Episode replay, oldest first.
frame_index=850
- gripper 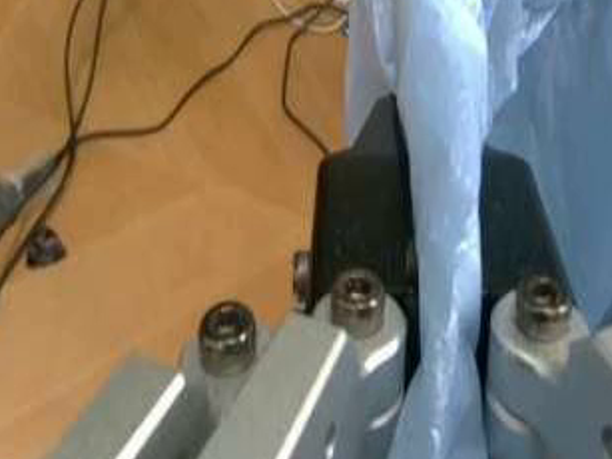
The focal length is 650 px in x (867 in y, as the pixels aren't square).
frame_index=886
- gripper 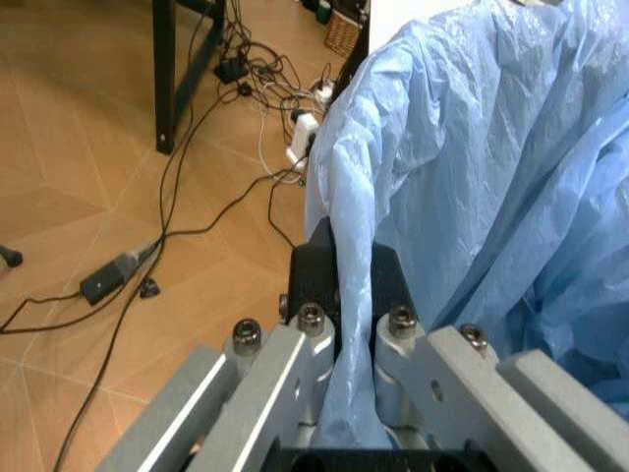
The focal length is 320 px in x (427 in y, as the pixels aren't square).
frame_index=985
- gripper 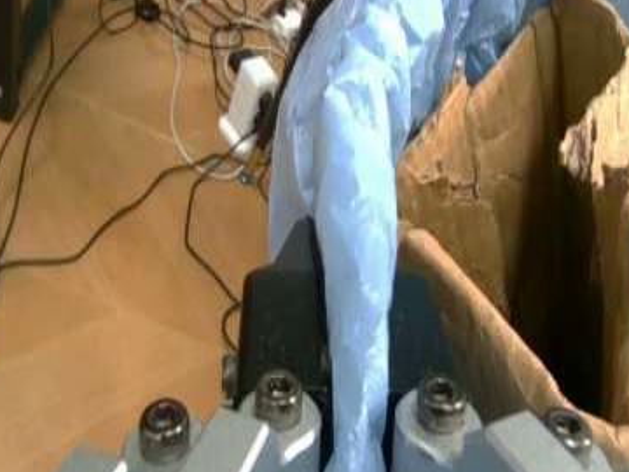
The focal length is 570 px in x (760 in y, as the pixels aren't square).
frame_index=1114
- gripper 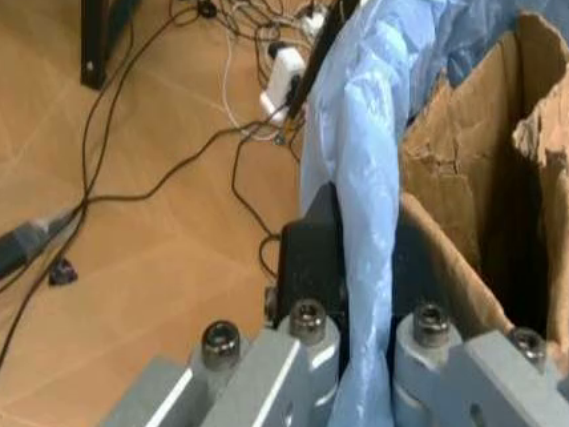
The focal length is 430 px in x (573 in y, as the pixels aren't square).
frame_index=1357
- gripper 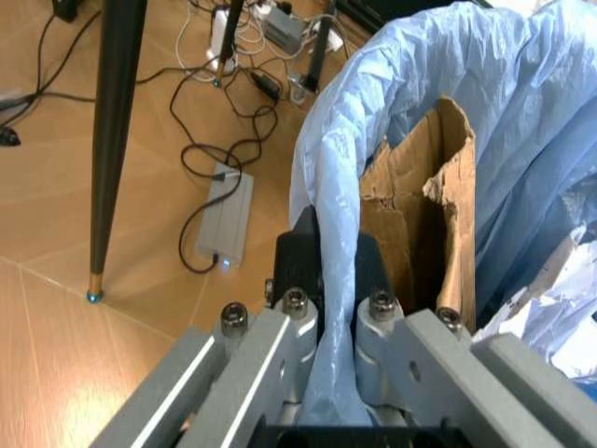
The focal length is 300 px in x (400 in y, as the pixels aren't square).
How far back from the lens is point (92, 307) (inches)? 28.3 in
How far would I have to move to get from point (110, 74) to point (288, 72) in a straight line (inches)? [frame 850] 12.6 in
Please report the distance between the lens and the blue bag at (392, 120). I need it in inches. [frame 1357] 6.0 in
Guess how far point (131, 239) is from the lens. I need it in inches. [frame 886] 38.2 in
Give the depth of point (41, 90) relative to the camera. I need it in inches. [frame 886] 44.9 in
